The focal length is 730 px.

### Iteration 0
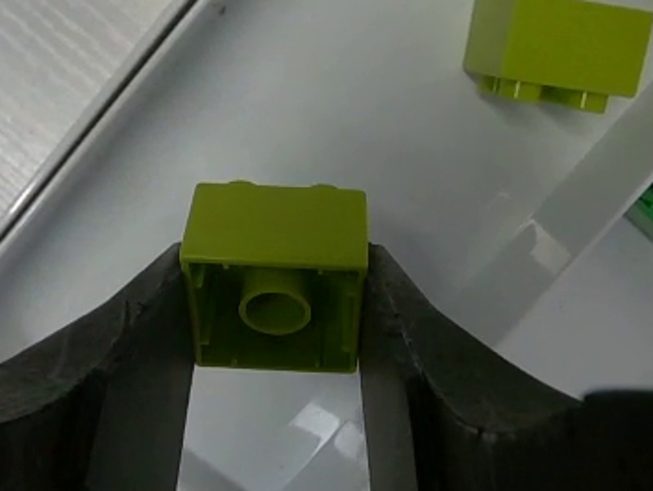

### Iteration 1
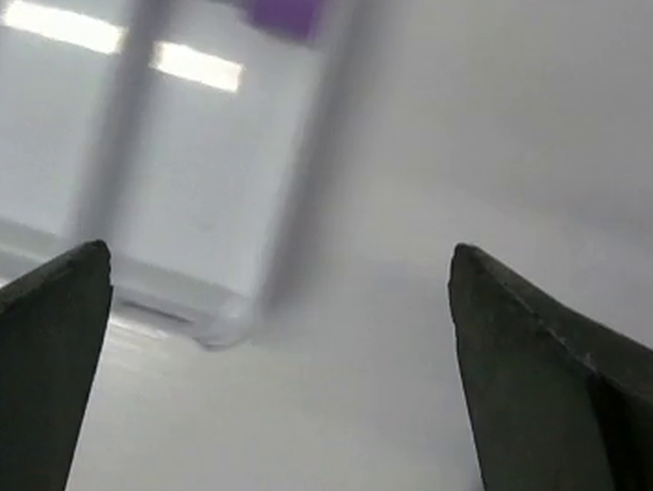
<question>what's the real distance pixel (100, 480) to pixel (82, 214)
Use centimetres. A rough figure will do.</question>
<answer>About 12 centimetres.</answer>
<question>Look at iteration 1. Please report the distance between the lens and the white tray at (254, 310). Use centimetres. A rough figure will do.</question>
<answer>About 32 centimetres.</answer>
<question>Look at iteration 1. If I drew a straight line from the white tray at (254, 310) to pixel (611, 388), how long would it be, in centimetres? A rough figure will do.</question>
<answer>About 25 centimetres.</answer>
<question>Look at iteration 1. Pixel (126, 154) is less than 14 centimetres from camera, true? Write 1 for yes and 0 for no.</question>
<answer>0</answer>
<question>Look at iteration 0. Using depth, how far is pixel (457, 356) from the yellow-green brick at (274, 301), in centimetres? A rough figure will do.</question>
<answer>About 5 centimetres.</answer>
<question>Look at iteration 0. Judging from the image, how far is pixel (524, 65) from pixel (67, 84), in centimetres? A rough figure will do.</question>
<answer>About 11 centimetres.</answer>
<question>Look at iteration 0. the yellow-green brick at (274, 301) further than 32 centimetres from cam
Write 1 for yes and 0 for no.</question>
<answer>0</answer>
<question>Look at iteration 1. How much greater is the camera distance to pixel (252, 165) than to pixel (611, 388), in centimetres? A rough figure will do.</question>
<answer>About 23 centimetres.</answer>
